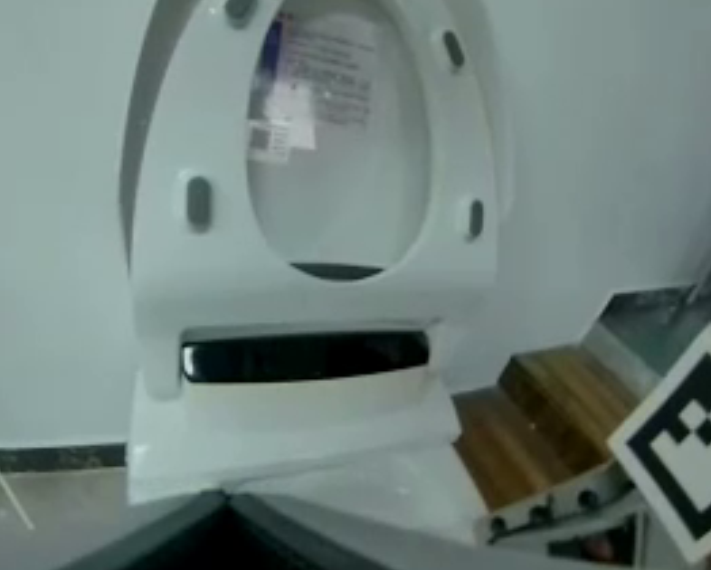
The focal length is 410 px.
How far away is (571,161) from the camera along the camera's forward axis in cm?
82.9

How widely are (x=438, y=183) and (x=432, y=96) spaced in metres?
0.091

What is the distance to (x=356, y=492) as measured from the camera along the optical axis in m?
0.550

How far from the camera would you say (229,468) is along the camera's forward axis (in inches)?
15.24

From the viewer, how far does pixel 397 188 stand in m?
0.477

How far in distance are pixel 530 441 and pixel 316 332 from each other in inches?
33.53

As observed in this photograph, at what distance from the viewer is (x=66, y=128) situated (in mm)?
375

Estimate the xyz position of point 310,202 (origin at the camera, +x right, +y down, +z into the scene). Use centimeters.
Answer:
(-4.7, -9.2, 45.1)

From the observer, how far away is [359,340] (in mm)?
470

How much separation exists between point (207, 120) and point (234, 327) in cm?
19.7

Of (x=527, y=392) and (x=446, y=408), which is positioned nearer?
(x=446, y=408)

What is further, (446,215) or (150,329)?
(446,215)

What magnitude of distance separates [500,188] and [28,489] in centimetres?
94.4

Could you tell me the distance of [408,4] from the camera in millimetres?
386

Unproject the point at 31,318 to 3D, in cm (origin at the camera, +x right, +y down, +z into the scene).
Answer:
(-46.3, 5.0, 46.8)

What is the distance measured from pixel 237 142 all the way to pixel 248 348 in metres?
0.207

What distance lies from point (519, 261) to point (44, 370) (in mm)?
961

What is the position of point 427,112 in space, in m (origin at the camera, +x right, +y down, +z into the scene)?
(0.081, -0.181, 0.430)

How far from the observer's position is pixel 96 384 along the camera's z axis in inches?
22.89

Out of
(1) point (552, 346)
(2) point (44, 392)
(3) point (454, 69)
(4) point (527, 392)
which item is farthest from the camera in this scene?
(1) point (552, 346)

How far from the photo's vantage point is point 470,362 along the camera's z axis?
1.067 m

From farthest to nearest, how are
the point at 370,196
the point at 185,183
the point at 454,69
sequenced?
the point at 370,196 > the point at 454,69 > the point at 185,183
